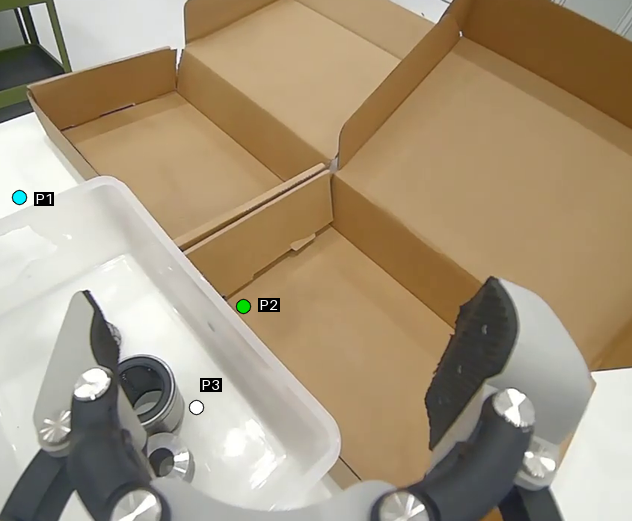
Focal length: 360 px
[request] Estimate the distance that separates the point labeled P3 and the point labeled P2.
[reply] approx 105 millimetres
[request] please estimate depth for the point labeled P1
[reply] 387 millimetres or so.
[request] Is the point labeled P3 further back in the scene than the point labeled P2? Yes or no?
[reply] No.
